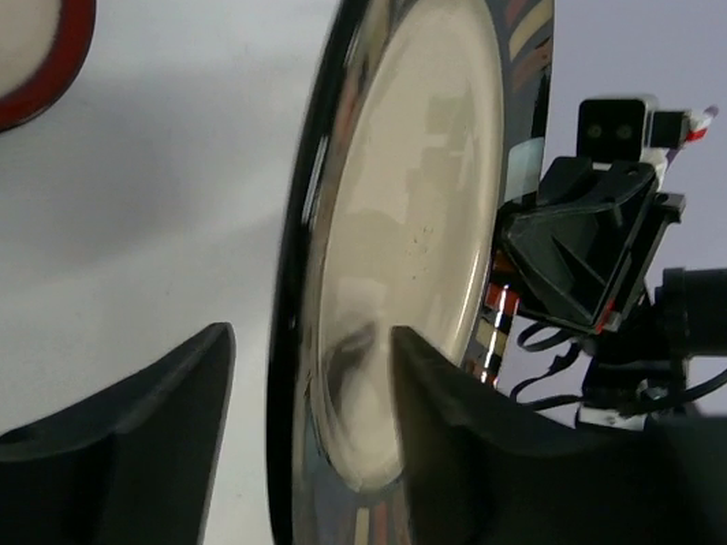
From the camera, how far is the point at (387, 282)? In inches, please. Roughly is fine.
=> 6
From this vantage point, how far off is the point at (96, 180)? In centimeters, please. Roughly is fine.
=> 33
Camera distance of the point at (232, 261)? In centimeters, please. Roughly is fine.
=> 44
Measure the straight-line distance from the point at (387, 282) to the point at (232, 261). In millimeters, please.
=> 303
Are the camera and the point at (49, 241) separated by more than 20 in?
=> No
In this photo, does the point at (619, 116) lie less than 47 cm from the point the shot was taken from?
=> Yes
